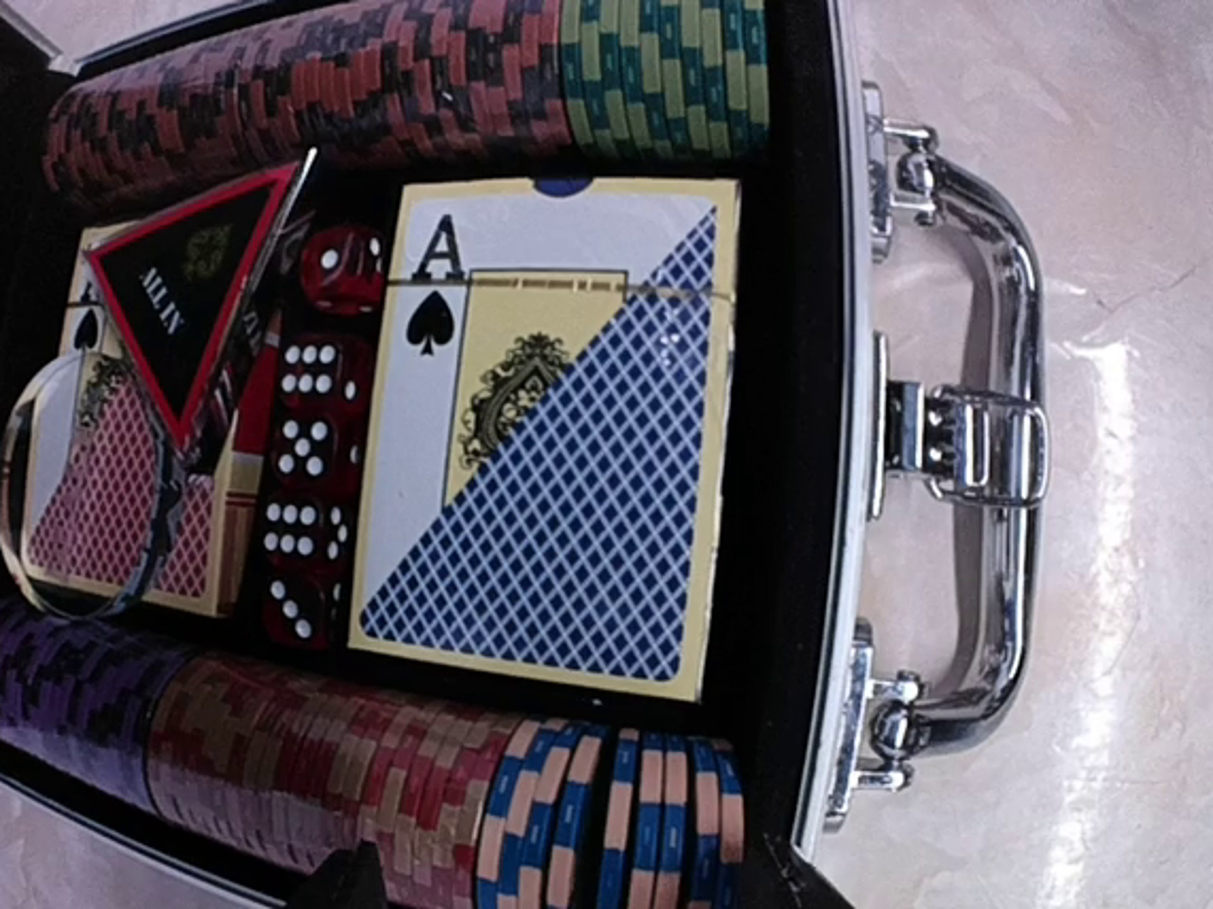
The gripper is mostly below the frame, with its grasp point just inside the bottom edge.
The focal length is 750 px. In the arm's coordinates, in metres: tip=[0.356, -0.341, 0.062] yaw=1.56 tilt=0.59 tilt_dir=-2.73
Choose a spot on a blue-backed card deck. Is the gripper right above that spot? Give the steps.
Blue-backed card deck: at (553, 449)
Spot straight below the gripper: (577, 859)
Offset right in the picture ≈ -0.007 m
Offset up in the picture ≈ 0.064 m
Picture right, in the arm's axes = (cos(yaw), sin(yaw)) = (cos(1.56), sin(1.56)) = (0.011, 1.000)
Picture up, in the arm's axes = (-sin(yaw), cos(yaw)) = (-1.000, 0.011)
Move = offset right · picture right + offset up · picture up = -0.007 · (0.011, 1.000) + 0.064 · (-1.000, 0.011) = (-0.064, -0.006) m
Goal = tip + move = (0.356, -0.341) + (-0.064, -0.006) = (0.292, -0.347) m
Length of the move = √((-0.064)² + (-0.006)²) = 0.064 m
Lined up (within 0.02 m)? 0.064 ≥ 0.02, so no
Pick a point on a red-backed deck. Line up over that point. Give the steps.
Red-backed deck: at (190, 557)
Spot straight below the gripper: (577, 859)
Offset right in the picture ≈ -0.087 m
Offset up in the picture ≈ 0.047 m
Picture right, in the arm's axes = (cos(yaw), sin(yaw)) = (cos(1.56), sin(1.56)) = (0.011, 1.000)
Picture up, in the arm's axes = (-sin(yaw), cos(yaw)) = (-1.000, 0.011)
Move = offset right · picture right + offset up · picture up = -0.087 · (0.011, 1.000) + 0.047 · (-1.000, 0.011) = (-0.048, -0.086) m
Goal = tip + move = (0.356, -0.341) + (-0.048, -0.086) = (0.308, -0.427) m
Length of the move = √((-0.048)² + (-0.086)²) = 0.098 m
Already lined up (within 0.02 m)? 0.098 ≥ 0.02, so no
